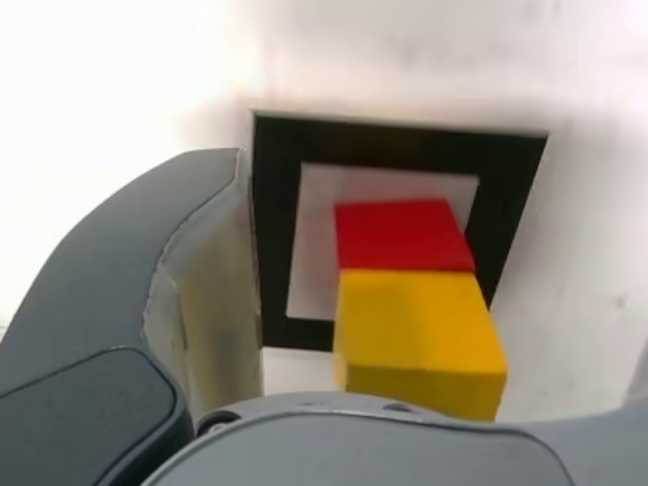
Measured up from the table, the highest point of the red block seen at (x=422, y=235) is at 3.8 centimetres.
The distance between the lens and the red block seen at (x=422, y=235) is 19.3 centimetres.
